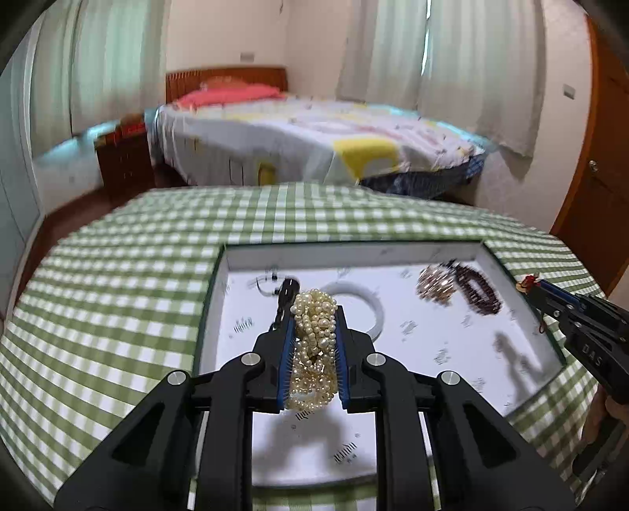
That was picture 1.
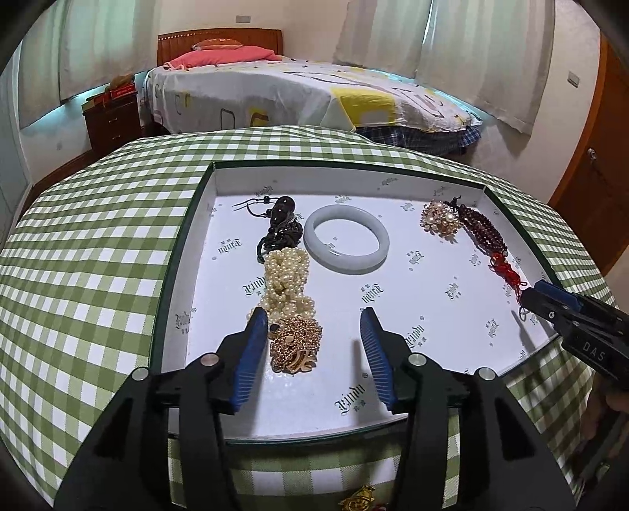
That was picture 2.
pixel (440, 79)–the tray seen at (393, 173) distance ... 1632 mm
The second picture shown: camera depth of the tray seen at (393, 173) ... 234 mm
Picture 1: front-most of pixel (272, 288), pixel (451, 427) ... pixel (451, 427)
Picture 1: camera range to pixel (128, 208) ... 379 mm
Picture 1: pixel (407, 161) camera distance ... 630 mm
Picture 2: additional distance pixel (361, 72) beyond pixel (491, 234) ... 977 mm
